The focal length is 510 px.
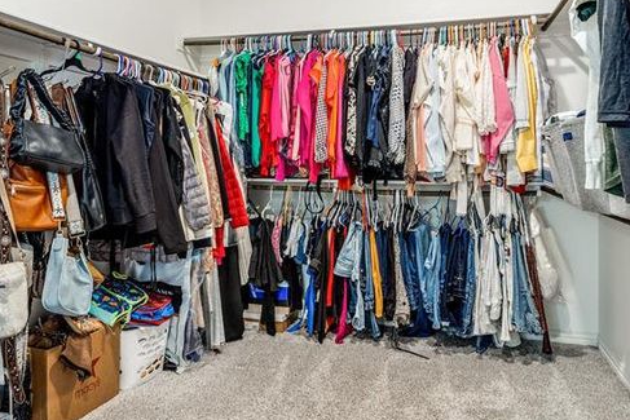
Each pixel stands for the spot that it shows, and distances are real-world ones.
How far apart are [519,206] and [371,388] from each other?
136cm

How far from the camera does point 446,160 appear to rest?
292 cm

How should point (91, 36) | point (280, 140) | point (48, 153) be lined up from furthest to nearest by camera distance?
point (280, 140) > point (91, 36) > point (48, 153)

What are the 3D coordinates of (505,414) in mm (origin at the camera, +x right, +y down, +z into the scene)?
(821, 871, 2352)

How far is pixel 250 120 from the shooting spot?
3256 mm

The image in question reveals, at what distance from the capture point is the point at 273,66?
319 cm

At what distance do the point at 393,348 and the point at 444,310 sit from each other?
0.37 m

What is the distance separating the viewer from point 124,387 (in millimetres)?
2543

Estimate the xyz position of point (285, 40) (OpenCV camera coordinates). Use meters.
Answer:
(-0.20, -1.14, 3.30)

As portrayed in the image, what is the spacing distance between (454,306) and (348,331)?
0.68m

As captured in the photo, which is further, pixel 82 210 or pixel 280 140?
pixel 280 140

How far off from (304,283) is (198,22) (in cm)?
204

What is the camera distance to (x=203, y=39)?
11.2ft

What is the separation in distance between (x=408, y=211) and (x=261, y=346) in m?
1.23

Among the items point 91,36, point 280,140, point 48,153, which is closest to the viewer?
point 48,153

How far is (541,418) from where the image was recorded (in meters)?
2.32

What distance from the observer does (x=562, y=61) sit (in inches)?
121

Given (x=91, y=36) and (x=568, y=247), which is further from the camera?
(x=568, y=247)

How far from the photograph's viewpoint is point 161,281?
111 inches

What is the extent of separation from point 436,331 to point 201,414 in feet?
5.20

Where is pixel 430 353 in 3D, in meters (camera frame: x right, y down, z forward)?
(0.65, 0.80, 3.05)

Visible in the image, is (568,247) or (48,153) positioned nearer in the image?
(48,153)

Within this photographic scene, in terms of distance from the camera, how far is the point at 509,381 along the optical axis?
268 centimetres
